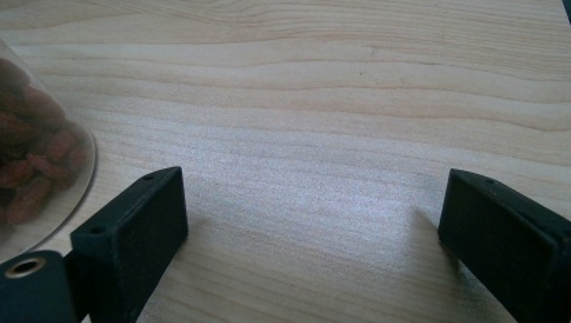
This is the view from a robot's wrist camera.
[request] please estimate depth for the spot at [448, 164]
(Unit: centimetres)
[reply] 11.3
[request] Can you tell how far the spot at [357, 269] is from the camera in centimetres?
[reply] 9.6
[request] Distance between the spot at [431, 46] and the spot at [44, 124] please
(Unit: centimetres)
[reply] 15.8
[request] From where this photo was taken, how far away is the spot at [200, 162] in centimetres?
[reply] 11.3
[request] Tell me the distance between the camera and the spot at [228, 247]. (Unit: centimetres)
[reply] 9.9
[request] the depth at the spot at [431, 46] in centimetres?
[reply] 14.1
